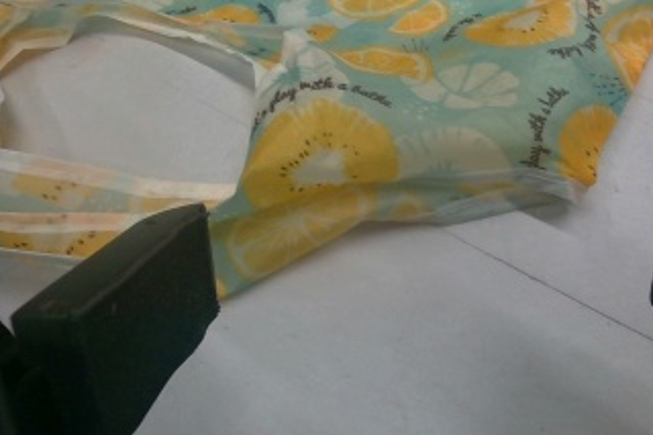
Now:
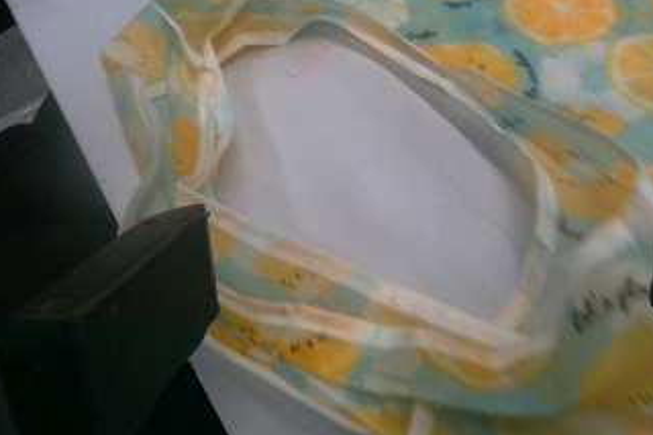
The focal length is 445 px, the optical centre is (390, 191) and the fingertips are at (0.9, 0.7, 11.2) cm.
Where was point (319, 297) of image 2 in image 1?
[84, 203]
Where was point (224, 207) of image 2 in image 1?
out of view
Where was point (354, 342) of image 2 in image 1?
[120, 230]
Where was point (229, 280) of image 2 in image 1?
out of view
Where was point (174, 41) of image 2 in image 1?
out of view
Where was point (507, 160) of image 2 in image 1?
[250, 77]
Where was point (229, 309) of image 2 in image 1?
out of view
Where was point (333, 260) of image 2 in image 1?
[89, 168]
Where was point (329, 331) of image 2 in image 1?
[98, 228]
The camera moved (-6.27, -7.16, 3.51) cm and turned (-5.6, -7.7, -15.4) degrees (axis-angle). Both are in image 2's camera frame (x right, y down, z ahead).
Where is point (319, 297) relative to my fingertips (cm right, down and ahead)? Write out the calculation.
Same point in image 1: (84, 203)
Lens distortion: small
Without the rotation = (84, 203) rotated by (5.6, 7.7, 15.4) degrees = (175, 92)
Disparity in y = 92 - 297 = -205 px
Pixels from centre = 92 - 191 = -99 px
Depth = (focal length * move down - pixels from centre * move ahead) / disparity = (445 * (-7.16) - (-99) * 3.51) / (-205) = (-3186.2 - (-347.49)) / (-205) = -2838.71 / (-205) = 13.8 cm
Right of the camera = (x - centre x) * depth / focal length = (319 - 390) * 13.8 / 445 = -2.2 cm
Down from the camera = (y - centre y) * depth / focal length = (297 - 191) * 13.8 / 445 = 3.3 cm
From the fingertips = (right, down, depth) - fingertips = (-2.2, 3.3, 13.8) - (0.9, 0.7, 11.2) = (-3.1, 2.6, 2.6) cm
If I closed now, would that point be between the fingertips? no
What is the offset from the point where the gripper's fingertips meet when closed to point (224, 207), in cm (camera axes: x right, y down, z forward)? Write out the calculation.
Same point in image 1: out of view, so can't triangulate
Estimated depth: about 13.6 cm
Right of the camera = (x - centre x) * depth / focal length = (224 - 390) * 13.6 / 445 = -5.1 cm
Down from the camera = (y - centre y) * depth / focal length = (207 - 191) * 13.6 / 445 = 0.5 cm
From the fingertips = (right, down, depth) - fingertips = (-5.1, 0.5, 13.6) - (0.9, 0.7, 11.2) = (-6.0, -0.2, 2.4) cm
If I closed now, would that point be between the fingertips? no
